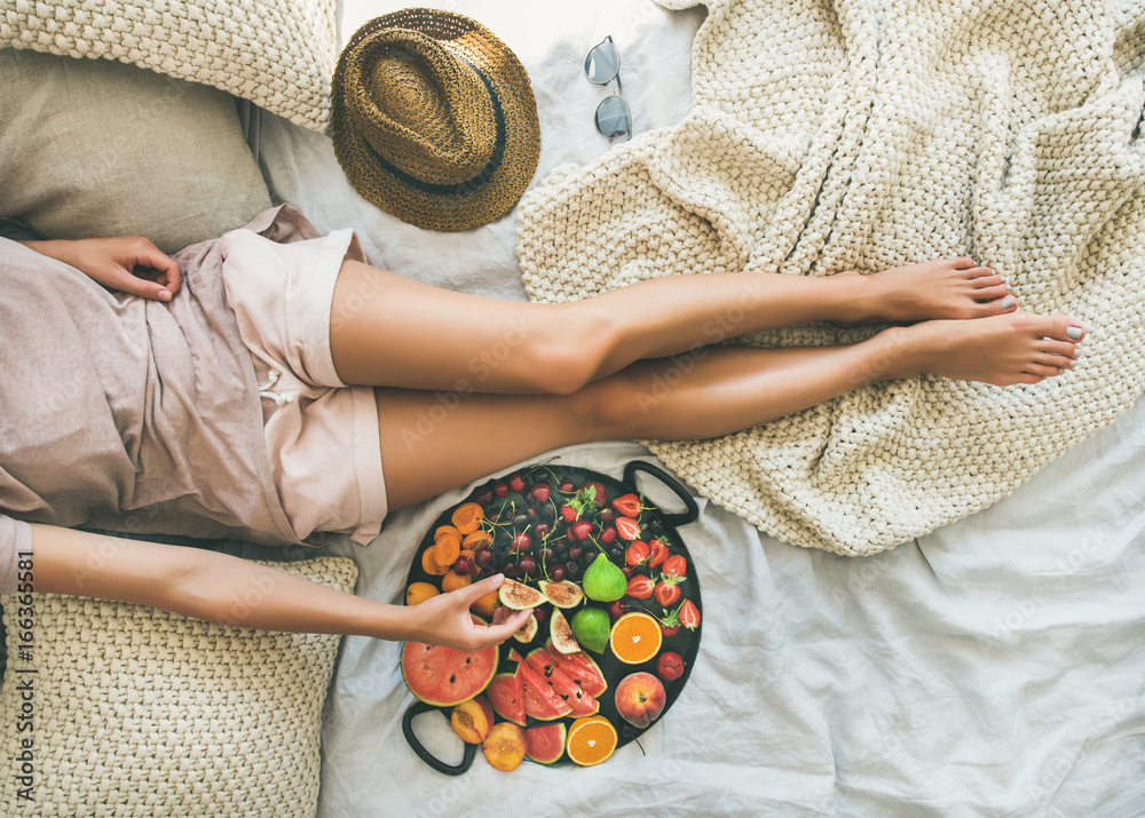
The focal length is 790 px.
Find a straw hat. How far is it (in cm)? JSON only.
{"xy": [434, 120], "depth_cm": 98.6}
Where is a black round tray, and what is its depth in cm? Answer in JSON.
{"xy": [606, 657], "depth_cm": 101.3}
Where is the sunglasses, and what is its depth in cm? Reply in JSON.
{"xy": [613, 102], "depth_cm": 106.9}
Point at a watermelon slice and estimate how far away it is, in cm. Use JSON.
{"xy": [447, 672], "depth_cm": 100.6}
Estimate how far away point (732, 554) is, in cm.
104.9
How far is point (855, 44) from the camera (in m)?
1.000
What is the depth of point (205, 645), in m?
0.916
